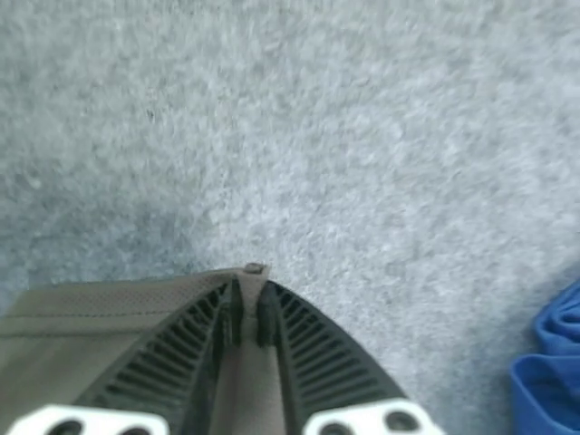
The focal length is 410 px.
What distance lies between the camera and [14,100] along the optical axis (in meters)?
0.180

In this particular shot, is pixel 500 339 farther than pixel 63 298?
Yes

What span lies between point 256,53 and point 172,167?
0.063m

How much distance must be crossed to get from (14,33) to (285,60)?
0.120 metres

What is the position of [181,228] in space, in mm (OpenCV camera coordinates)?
(-44, 7, 180)

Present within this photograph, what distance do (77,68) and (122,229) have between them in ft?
0.242

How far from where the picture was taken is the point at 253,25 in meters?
0.185

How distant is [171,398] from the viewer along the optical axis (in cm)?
8.2

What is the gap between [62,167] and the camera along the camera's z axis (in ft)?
0.589

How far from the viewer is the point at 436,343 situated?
0.594 ft

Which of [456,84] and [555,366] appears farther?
[456,84]

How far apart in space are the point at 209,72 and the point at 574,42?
16.7 cm

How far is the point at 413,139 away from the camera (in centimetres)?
18.4

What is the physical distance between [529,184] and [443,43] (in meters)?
0.074

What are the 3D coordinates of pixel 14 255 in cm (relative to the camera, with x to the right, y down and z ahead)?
(-11.5, 1.8, 17.7)

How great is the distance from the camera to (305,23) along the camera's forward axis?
18.6 cm

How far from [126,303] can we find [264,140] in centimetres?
8.7

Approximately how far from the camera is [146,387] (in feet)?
0.275

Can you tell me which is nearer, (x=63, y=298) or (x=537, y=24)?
(x=63, y=298)

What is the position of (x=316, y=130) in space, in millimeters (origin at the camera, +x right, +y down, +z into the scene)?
(15, -37, 184)

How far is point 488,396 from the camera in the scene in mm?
181
